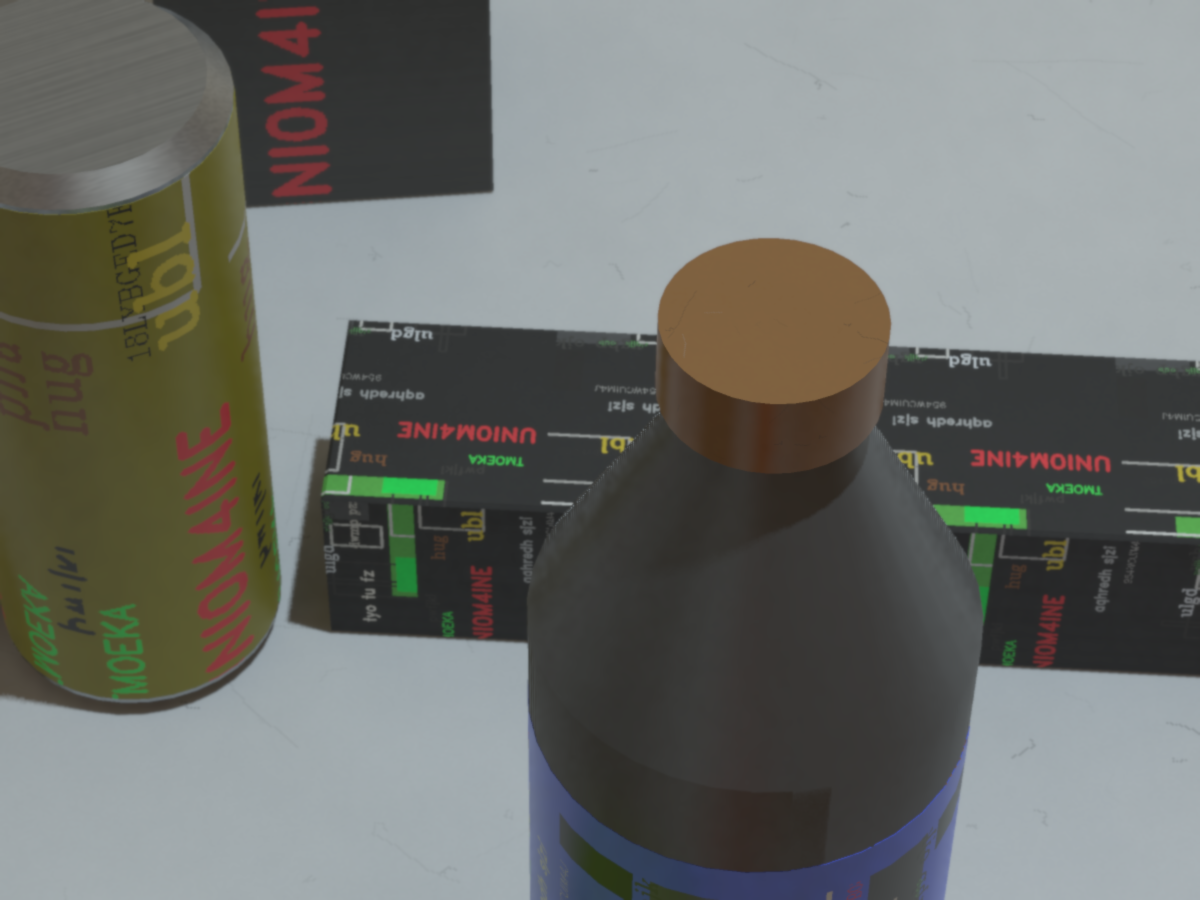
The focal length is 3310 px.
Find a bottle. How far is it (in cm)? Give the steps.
Pixel: (753, 617)
Opposite edges: (533, 569), (971, 569)
Size in pixels = 971 - 533 = 438 px
Physical size ≈ 6.2 cm
Depth = focal length * physical size / size in pixels = 3310 * 6.2 / 438 = 46.9 cm
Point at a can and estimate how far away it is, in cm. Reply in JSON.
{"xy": [128, 357], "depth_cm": 55.1}
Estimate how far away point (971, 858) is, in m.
0.600
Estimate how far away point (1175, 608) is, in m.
0.614
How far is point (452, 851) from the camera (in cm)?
60.0
